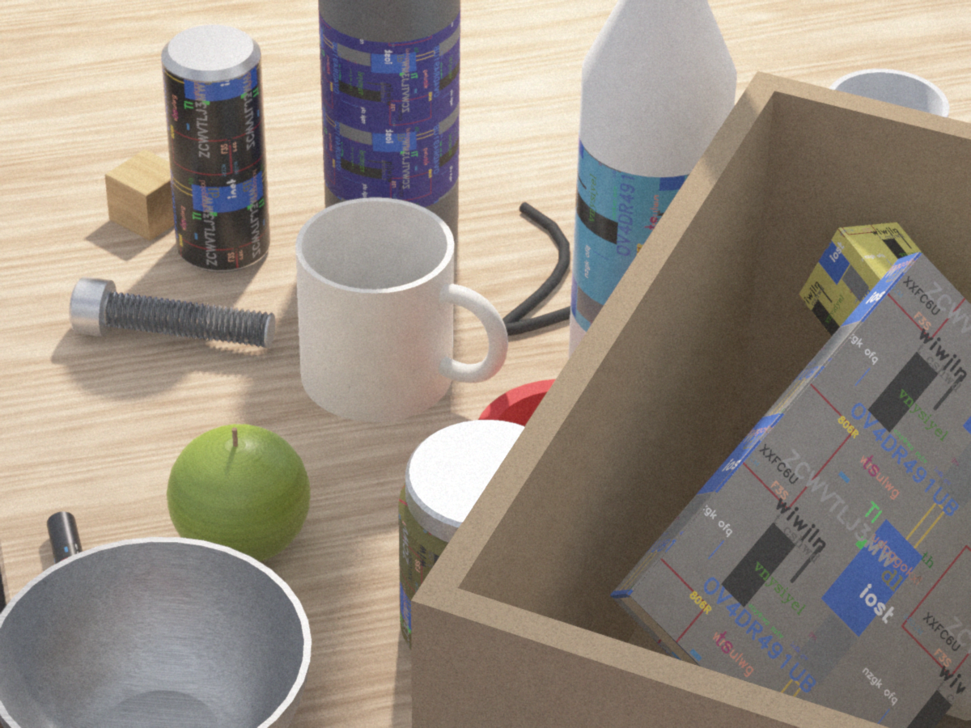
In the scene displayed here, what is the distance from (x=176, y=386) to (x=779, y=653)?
16.72 inches

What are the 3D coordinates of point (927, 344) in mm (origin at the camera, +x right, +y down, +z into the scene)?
(188, -8, 1070)

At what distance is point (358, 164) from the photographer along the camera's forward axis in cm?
136.5

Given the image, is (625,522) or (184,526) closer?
(625,522)

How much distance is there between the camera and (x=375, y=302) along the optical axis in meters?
1.26

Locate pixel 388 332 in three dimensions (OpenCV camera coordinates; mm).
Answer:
(-49, -16, 1269)

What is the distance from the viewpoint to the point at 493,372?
129.0 cm

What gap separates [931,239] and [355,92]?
0.34 meters

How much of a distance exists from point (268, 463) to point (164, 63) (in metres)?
0.26

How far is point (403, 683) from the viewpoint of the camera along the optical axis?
1.17 metres

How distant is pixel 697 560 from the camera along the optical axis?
102.3 centimetres

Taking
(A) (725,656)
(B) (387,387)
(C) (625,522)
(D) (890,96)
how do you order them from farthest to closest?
(D) (890,96) > (B) (387,387) > (C) (625,522) > (A) (725,656)

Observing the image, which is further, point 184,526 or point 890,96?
point 890,96

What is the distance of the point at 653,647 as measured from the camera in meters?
1.18

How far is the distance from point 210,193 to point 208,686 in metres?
0.32

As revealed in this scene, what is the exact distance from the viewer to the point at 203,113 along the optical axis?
132.9cm

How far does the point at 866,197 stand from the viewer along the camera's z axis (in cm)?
116.9
